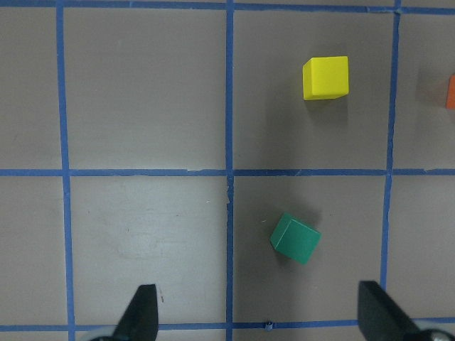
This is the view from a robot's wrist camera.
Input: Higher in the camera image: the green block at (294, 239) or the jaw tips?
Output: the green block at (294, 239)
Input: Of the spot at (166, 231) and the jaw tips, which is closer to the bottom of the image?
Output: the jaw tips
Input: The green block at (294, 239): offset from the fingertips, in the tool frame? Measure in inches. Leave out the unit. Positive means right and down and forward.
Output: (2.9, 2.7, 11.3)
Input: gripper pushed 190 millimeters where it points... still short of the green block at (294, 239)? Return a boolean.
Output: true
